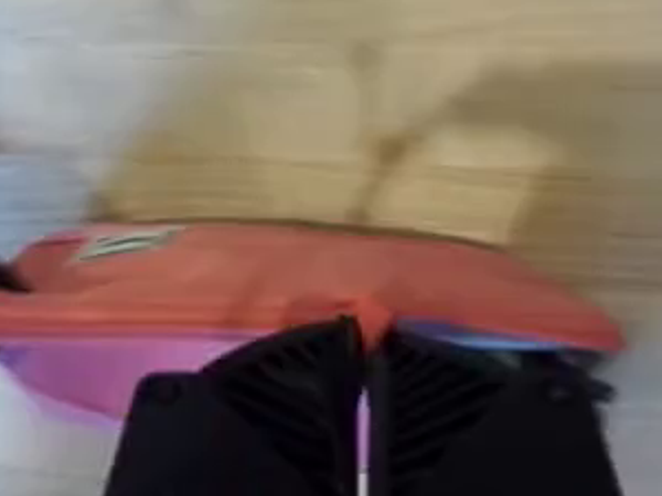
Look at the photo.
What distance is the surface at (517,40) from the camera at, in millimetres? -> Its depth is about 299 millimetres.
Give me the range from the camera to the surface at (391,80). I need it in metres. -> Close to 0.310 metres.
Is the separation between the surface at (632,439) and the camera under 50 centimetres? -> Yes
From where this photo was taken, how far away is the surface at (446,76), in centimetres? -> About 30.6 centimetres from the camera.
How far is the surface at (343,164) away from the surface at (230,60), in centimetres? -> I'd say 6.1 centimetres.
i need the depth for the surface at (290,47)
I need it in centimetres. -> Around 31.8 centimetres.
